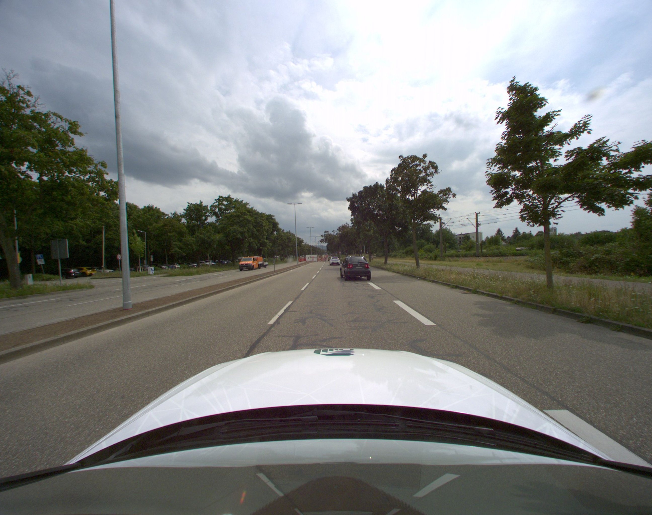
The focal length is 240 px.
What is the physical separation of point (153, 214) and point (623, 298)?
65026 millimetres

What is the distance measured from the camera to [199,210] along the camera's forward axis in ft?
163

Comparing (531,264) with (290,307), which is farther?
(531,264)

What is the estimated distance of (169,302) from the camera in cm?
773

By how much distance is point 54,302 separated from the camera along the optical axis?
10.3m

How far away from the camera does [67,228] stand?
33458 millimetres

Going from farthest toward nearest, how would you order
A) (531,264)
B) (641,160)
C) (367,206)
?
(367,206) > (531,264) > (641,160)

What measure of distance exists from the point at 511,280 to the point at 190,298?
12.3 meters

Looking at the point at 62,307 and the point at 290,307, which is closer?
the point at 290,307

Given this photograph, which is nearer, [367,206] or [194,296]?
[194,296]

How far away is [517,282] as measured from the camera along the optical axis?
31.1 ft

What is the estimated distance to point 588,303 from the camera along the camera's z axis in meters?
5.65

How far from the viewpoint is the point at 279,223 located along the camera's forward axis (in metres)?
70.3

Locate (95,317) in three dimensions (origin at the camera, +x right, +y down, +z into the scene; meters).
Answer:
(-5.62, 1.44, 5.84)

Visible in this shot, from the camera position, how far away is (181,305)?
25.8 ft

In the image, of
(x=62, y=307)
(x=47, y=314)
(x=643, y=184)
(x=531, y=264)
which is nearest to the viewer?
(x=643, y=184)

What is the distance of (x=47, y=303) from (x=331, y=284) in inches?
485

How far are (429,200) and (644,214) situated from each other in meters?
15.9

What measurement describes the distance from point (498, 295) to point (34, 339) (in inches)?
463

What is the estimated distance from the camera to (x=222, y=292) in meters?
10.8

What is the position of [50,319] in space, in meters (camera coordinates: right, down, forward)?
(-7.56, 1.70, 6.59)

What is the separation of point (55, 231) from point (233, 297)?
43.1 meters

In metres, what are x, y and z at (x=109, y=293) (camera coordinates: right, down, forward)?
(-11.93, 2.00, 13.16)
